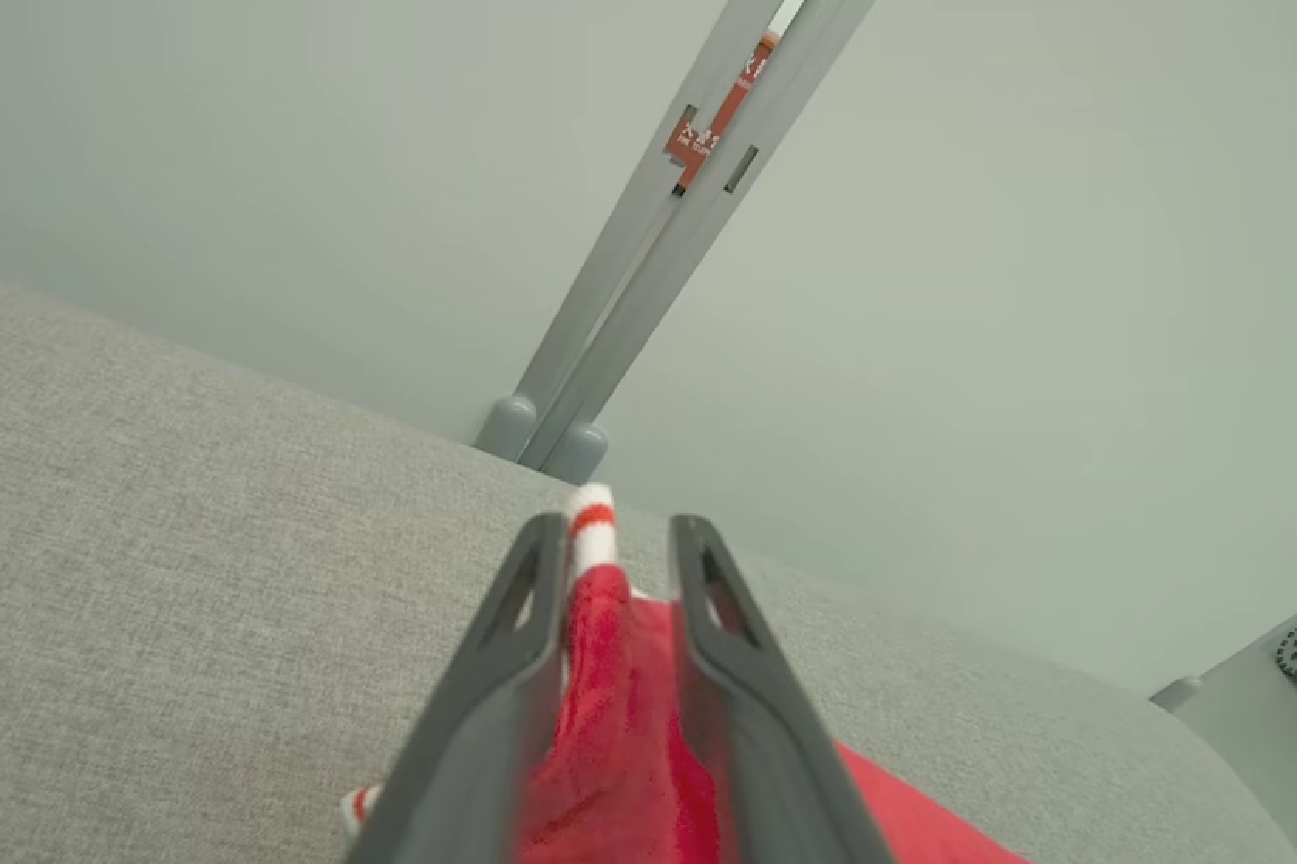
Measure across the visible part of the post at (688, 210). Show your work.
Actual size ≈ 8.0 cm
Edges: (631, 176), (722, 231)
Apparent size = √((722 - 631)² + (231 - 176)²) = 106 px
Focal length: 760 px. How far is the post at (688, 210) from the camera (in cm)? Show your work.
Distance = focal length × actual size / apparent size = 760 × 8.0 / 106 = 57.4 cm
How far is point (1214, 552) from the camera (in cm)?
84.9
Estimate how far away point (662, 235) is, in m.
0.569
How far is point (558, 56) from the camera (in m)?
0.485
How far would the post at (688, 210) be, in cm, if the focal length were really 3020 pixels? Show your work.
Distance = focal length × actual size / apparent size = 3020 × 8.0 / 106 = 227.9 cm
